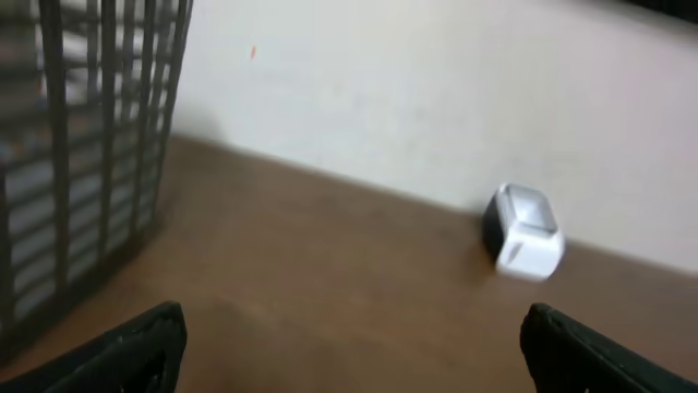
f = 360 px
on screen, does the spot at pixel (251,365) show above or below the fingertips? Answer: Below
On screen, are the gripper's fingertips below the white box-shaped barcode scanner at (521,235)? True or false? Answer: True
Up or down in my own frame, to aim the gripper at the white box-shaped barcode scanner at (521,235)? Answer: Down
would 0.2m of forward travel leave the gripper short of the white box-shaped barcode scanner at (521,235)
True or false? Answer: True
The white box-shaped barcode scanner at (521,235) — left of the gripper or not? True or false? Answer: False
